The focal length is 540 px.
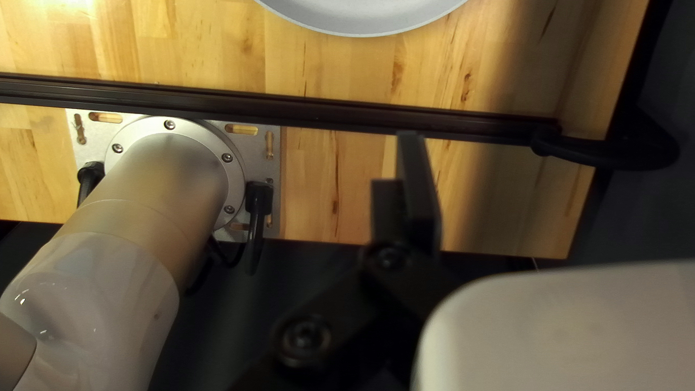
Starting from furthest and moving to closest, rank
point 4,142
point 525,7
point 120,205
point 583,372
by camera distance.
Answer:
1. point 4,142
2. point 525,7
3. point 120,205
4. point 583,372

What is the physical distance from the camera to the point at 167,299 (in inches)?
13.69

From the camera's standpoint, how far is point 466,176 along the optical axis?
1.606 feet

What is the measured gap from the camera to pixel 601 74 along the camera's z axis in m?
0.43

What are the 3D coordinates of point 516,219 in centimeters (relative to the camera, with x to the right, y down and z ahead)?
(16.2, 2.3, 51.5)

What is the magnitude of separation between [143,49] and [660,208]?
46.5cm

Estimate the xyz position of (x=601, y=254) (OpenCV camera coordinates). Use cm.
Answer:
(25.6, 5.9, 54.0)

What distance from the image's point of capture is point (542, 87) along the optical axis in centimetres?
44.2

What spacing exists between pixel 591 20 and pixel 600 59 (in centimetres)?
3.5

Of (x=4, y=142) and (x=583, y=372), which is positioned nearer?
(x=583, y=372)

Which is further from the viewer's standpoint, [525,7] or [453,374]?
[525,7]

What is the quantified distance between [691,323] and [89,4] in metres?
0.46

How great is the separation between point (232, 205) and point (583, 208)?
331 millimetres

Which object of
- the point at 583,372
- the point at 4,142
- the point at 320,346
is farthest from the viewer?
the point at 4,142

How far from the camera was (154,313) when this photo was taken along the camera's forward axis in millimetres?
331

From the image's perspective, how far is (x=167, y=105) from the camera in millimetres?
458

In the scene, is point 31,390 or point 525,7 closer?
point 31,390

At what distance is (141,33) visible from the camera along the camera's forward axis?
43.0cm

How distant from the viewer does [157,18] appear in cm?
42.3

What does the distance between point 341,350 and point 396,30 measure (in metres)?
0.34

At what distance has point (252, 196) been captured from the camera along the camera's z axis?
50.2cm

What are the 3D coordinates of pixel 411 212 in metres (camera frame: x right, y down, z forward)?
(0.013, 0.003, 0.111)

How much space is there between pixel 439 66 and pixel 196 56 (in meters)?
0.20
